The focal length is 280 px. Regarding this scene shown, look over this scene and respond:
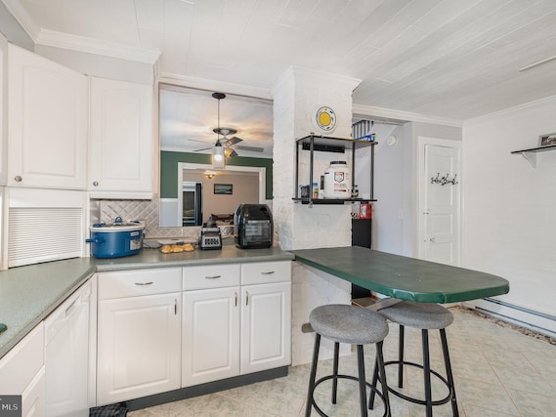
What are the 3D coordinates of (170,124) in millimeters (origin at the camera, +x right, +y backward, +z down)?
(-1304, -3299, -1013)

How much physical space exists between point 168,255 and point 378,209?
114 inches

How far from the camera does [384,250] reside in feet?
12.2

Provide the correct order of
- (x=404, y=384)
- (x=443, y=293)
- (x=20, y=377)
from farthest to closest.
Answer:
1. (x=404, y=384)
2. (x=443, y=293)
3. (x=20, y=377)

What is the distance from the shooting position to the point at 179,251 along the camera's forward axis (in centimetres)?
203

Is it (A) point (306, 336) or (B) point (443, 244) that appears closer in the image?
(A) point (306, 336)

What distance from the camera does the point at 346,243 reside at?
247 centimetres

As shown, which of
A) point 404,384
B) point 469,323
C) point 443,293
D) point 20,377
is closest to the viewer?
point 20,377

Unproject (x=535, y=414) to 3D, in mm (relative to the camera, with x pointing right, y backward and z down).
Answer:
(1581, -1777, 1269)

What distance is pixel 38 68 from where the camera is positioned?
61.0 inches

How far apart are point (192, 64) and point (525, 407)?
326 centimetres

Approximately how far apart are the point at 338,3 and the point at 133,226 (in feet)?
6.06

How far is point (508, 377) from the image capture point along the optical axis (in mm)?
2157

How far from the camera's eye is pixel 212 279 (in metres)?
1.81

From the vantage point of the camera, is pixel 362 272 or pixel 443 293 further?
pixel 362 272

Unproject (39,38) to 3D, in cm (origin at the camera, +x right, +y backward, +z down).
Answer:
(-151, -170, -108)

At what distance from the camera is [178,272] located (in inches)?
67.8

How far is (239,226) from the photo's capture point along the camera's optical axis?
2.22 m

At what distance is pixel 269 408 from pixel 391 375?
100 centimetres

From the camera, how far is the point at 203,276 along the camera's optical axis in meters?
1.78

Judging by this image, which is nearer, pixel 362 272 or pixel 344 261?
pixel 362 272

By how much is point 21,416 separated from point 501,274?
13.8ft

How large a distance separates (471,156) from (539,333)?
204 cm
